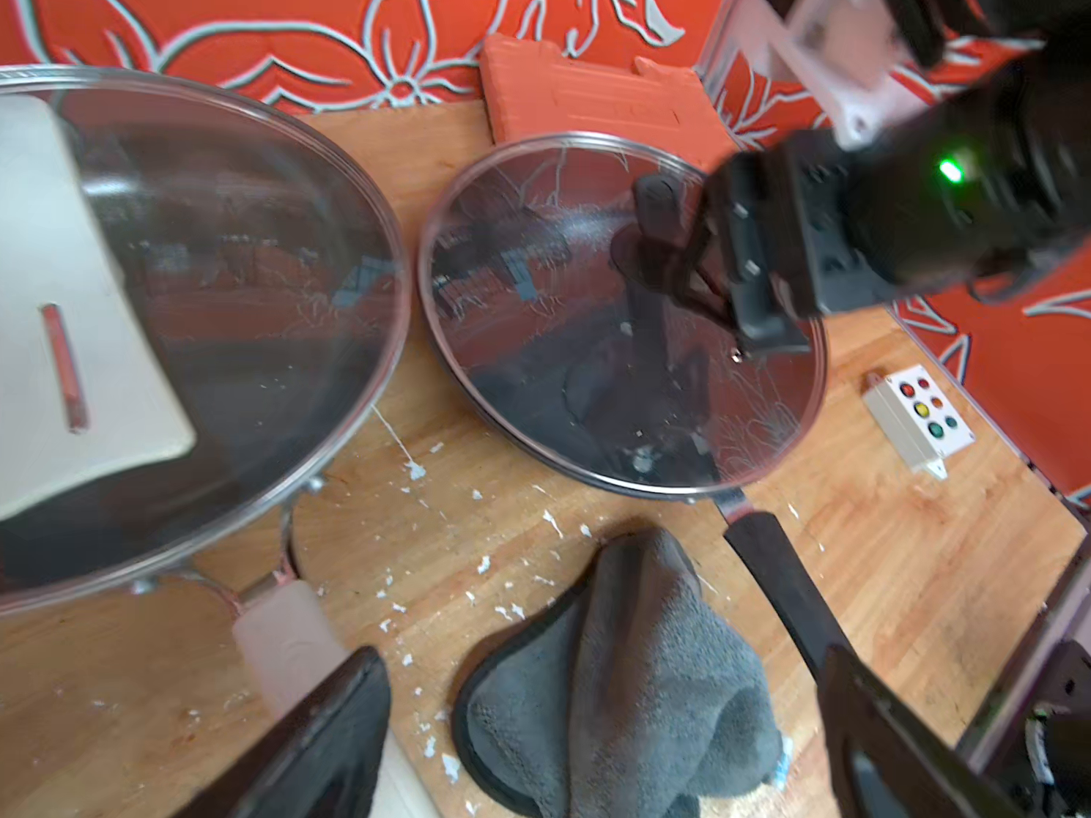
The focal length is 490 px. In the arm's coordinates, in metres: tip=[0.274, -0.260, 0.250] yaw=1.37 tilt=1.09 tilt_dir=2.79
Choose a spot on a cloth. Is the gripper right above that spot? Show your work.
Cloth: at (612, 718)
Going straight down, the gripper lands at: (487, 720)
Offset right in the picture ~ 0.054 m
Offset up in the picture ~ -0.001 m
Picture right, in the arm's axes = (cos(yaw), sin(yaw)) = (cos(1.37), sin(1.37)) = (0.199, 0.980)
Picture up, in the arm's axes = (-sin(yaw), cos(yaw)) = (-0.980, 0.199)
Move = offset right * picture right + offset up * picture up = 0.054 * (0.199, 0.980) + (-0.001) * (-0.980, 0.199) = (0.012, 0.053) m
Target = tip + move = (0.274, -0.260) + (0.012, 0.053) = (0.286, -0.207) m
Length of the move = sqrt(0.012**2 + 0.053**2) = 0.054 m
Lined up (within 0.02 m)? 0.054 >= 0.02, so no
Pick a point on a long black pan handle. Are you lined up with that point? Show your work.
Long black pan handle: at (759, 540)
Going straight down, the gripper lands at: (487, 720)
Offset right in the picture ~ 0.139 m
Offset up in the picture ~ 0.081 m
Picture right, in the arm's axes = (cos(yaw), sin(yaw)) = (cos(1.37), sin(1.37)) = (0.199, 0.980)
Picture up, in the arm's axes = (-sin(yaw), cos(yaw)) = (-0.980, 0.199)
Move = offset right * picture right + offset up * picture up = 0.139 * (0.199, 0.980) + 0.081 * (-0.980, 0.199) = (-0.052, 0.152) m
Target = tip + move = (0.274, -0.260) + (-0.052, 0.152) = (0.222, -0.108) m
Length of the move = sqrt((-0.052)**2 + 0.152**2) = 0.161 m
Lined up (within 0.02 m)? 0.161 >= 0.02, so no
